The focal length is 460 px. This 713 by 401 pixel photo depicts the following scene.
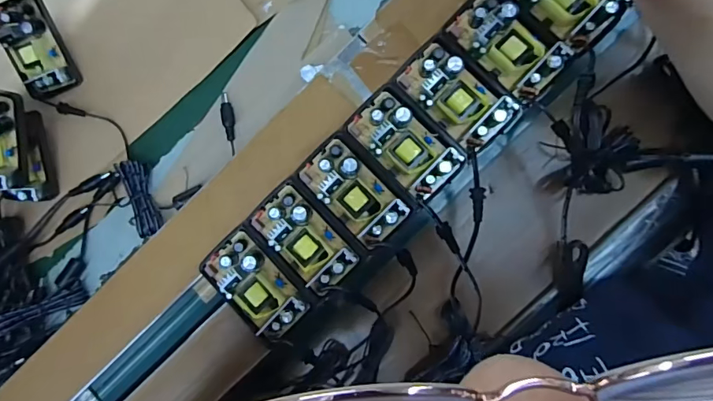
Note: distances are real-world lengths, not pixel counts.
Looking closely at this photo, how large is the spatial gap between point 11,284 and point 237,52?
0.287 metres

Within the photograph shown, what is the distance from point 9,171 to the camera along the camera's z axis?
355mm

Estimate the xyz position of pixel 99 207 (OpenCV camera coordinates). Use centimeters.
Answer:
(-23.5, 0.7, 40.5)

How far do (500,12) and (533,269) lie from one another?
200mm

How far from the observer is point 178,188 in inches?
15.08

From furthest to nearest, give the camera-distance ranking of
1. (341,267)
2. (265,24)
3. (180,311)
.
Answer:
(265,24) → (180,311) → (341,267)

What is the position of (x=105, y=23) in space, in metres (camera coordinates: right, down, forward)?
(-0.225, -0.159, 0.389)

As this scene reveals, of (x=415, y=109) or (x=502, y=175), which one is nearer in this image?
(x=415, y=109)

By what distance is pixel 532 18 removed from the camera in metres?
0.322

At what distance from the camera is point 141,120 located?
398 millimetres

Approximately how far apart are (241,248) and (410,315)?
15.0cm

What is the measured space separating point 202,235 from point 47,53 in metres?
0.217

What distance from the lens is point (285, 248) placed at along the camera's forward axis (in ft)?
1.058

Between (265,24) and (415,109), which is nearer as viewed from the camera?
(415,109)

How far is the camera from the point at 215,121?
0.380m

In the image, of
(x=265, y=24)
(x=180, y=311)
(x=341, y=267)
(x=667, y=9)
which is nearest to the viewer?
(x=667, y=9)

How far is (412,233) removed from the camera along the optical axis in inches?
15.25

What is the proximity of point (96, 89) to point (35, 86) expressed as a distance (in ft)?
0.160

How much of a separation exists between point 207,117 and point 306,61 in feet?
0.323

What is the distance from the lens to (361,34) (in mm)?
339

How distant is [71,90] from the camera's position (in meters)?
0.393

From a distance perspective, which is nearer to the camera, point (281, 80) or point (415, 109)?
point (415, 109)

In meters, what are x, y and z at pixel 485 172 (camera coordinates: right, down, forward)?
(0.104, -0.023, 0.383)
